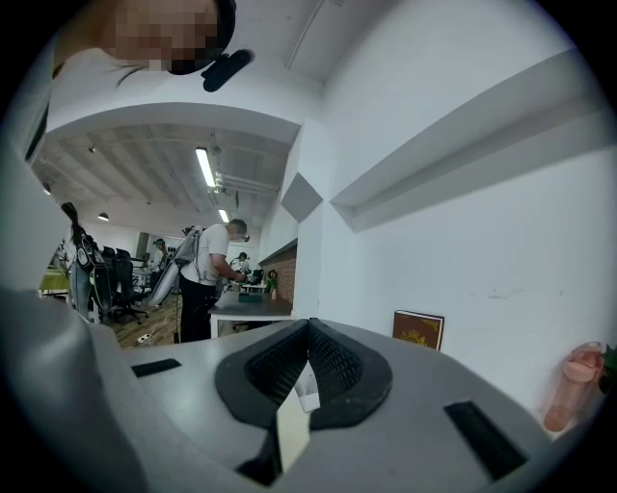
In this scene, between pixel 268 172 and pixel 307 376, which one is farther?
pixel 268 172

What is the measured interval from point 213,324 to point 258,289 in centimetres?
225.9

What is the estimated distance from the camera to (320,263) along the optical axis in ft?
2.178

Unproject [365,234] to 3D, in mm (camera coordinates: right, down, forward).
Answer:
(272, -59, 675)

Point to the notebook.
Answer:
(292, 428)

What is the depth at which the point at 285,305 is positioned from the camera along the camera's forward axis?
1.466m

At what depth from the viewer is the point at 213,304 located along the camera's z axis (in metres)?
1.180

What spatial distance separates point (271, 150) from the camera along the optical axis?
218.0cm

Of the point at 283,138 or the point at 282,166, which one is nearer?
the point at 283,138

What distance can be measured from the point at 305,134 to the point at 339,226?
62.6 centimetres

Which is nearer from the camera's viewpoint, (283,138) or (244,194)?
(283,138)

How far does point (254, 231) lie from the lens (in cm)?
555.1

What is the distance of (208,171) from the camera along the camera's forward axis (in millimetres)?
2261

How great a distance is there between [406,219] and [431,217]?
98 mm

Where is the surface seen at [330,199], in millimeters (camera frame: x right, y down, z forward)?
(106, -238, 715)

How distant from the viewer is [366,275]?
24.79 inches

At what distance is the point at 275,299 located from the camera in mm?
1701

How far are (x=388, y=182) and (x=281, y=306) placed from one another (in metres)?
1.388
